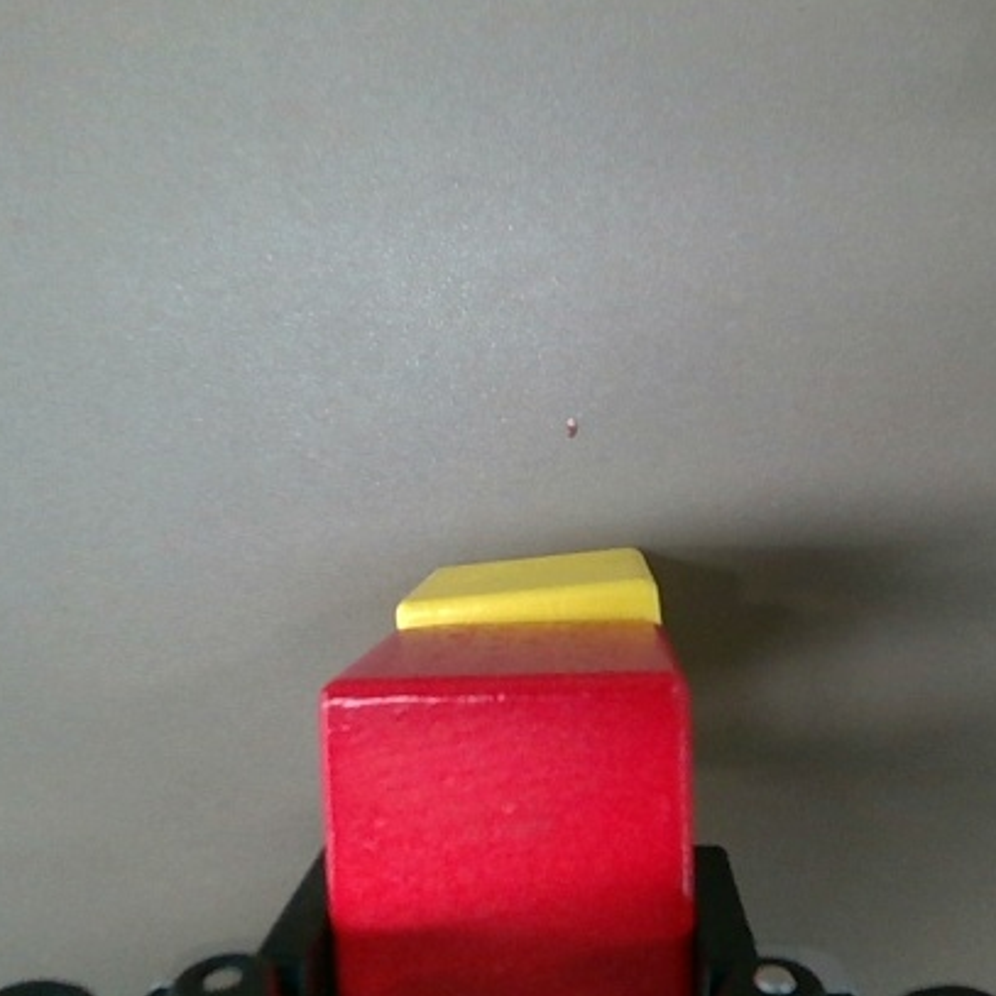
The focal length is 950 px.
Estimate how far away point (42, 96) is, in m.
0.208
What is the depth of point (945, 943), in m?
0.233
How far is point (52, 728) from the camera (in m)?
0.225
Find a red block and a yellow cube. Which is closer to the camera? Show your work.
Red block: at (507, 759), depth ≈ 12.7 cm
Yellow cube: at (588, 586), depth ≈ 18.2 cm
Compare the depths: 12.7 < 18.2
Closer to the camera: red block
